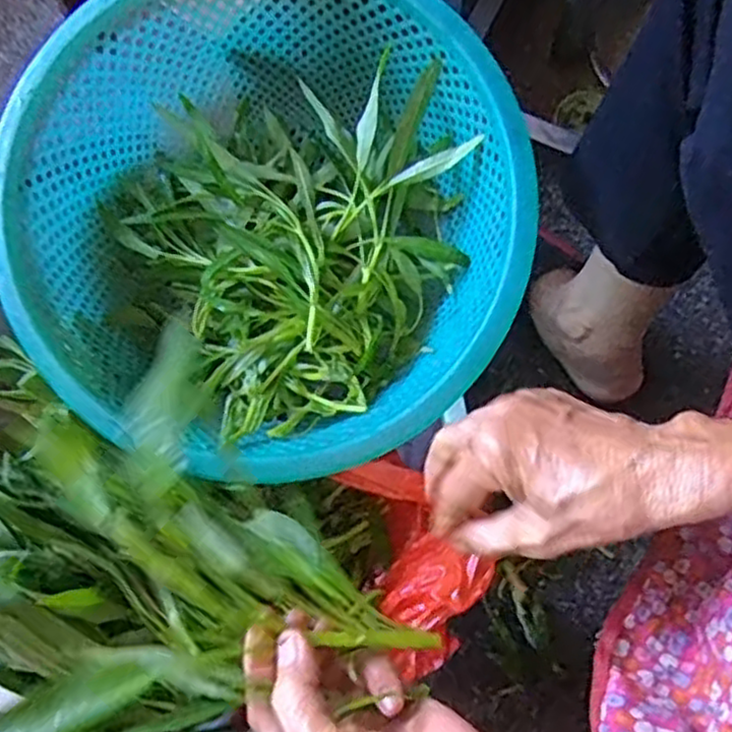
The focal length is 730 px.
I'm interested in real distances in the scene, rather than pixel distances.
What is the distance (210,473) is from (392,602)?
16.4cm

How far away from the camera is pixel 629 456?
31.7cm

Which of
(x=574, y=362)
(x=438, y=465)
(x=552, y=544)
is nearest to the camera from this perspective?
(x=552, y=544)

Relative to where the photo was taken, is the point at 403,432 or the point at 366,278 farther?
the point at 366,278

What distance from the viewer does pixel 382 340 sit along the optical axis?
1.845 feet

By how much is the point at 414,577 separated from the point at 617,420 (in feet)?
0.740

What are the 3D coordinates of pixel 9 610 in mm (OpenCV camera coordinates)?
(-204, 140, 419)

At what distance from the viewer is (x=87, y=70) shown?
0.492 meters

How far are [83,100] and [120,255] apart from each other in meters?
0.119

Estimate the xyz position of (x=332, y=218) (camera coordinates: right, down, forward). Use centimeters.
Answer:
(-2.5, -11.0, 54.6)

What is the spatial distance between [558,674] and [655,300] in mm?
328

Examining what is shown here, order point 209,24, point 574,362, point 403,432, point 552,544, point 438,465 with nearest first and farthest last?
point 552,544, point 438,465, point 403,432, point 209,24, point 574,362

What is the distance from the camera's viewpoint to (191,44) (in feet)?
1.719

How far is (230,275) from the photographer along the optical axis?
530 millimetres

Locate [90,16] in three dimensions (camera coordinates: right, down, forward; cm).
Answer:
(-17.7, -22.5, 47.2)

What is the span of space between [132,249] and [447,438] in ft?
1.037

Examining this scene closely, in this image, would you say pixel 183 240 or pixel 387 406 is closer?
pixel 387 406

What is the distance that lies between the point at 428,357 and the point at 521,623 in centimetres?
28.1

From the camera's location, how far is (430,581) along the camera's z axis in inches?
19.61

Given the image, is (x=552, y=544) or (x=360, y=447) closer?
(x=552, y=544)

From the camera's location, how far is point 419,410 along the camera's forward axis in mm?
452

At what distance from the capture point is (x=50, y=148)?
1.628 feet

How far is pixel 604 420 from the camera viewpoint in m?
0.340
